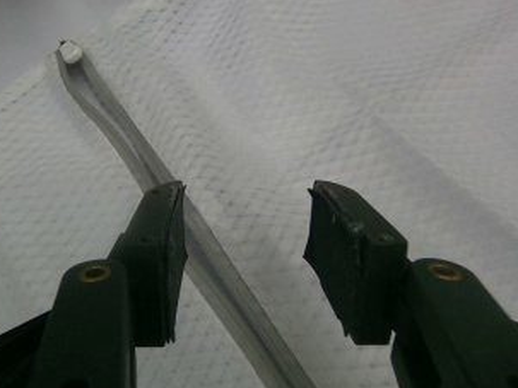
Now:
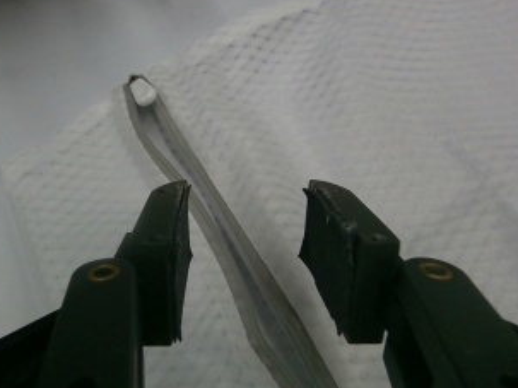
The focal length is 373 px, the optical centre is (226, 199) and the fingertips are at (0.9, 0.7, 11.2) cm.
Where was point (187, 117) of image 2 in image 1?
[111, 71]
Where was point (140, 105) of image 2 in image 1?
[68, 63]
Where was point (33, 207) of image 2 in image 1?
out of view
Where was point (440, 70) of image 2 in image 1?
[329, 21]
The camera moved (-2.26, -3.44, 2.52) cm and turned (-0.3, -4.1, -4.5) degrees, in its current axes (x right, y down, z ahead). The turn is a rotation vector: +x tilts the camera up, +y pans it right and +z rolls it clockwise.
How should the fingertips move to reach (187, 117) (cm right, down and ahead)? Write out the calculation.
In image 1: (111, 71)
Lens distortion: small
With the camera's turn undone = (111, 71) rotated by (0.3, 4.1, 4.5) degrees = (150, 64)
Parallax in y = 64 - 117 = -53 px
Pixels from centre = 64 - 199 = -135 px
Depth = (focal length * move down - pixels from centre * move ahead) / parallax = (373 * (-3.44) - (-135) * 2.52) / (-53) = (-1283.12 - (-340.2)) / (-53) = -942.92 / (-53) = 17.8 cm
Right of the camera = (x - centre x) * depth / focal length = (187 - 226) * 17.8 / 373 = -1.9 cm
Down from the camera = (y - centre y) * depth / focal length = (117 - 199) * 17.8 / 373 = -3.9 cm
Offset = (right, down, depth) - fingertips = (-1.9, -3.9, 17.8) - (0.9, 0.7, 11.2) = (-2.8, -4.6, 6.6) cm
Would the fingertips close on that exact spot? no
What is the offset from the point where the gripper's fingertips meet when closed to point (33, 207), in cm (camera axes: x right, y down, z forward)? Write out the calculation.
In image 1: out of view, so can't triangulate
Depth ~ 17.9 cm
Right of the camera = (x - centre x) * depth / focal length = (33 - 226) * 17.9 / 373 = -9.3 cm
Down from the camera = (y - centre y) * depth / focal length = (207 - 199) * 17.9 / 373 = 0.4 cm
Offset = (right, down, depth) - fingertips = (-9.3, 0.4, 17.9) - (0.9, 0.7, 11.2) = (-10.2, -0.3, 6.7) cm
Would the fingertips close on that exact spot? no
